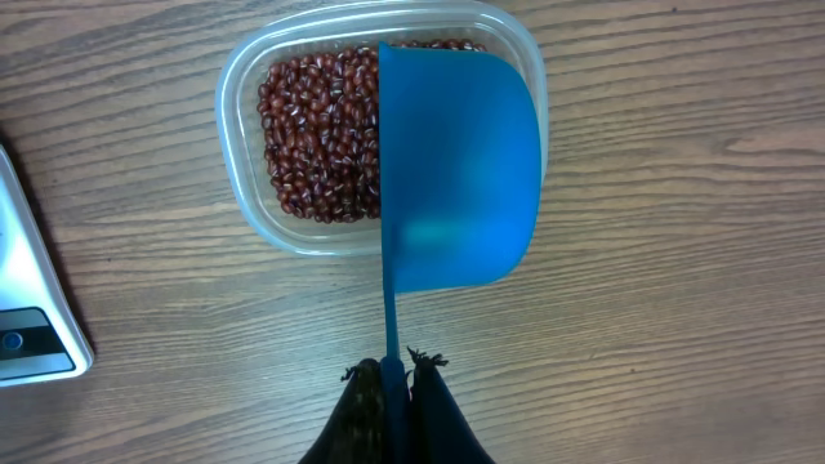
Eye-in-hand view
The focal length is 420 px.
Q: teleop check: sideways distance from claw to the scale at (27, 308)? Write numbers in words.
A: Left twenty-five centimetres
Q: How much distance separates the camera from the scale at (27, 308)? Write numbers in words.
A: Twenty-seven centimetres
